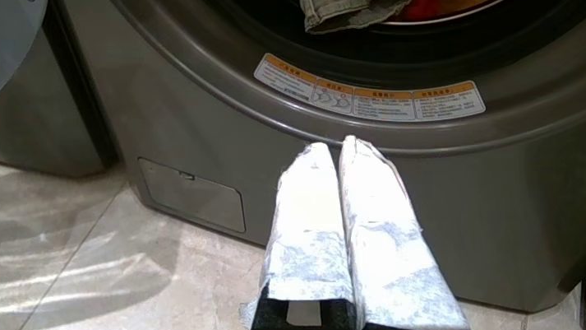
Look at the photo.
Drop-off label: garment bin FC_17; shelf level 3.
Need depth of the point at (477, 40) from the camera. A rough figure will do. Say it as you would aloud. forty-nine centimetres
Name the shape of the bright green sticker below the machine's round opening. The sticker is orange and white, not green; it's a curved strip.
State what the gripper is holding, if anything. Nothing; it appears empty.
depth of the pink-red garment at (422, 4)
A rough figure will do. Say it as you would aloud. sixty centimetres
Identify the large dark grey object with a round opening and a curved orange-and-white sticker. It is a front-loading laundry machine, such as a washing machine.
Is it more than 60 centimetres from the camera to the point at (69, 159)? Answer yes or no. yes
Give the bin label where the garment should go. The garment should go in bin FC_17.
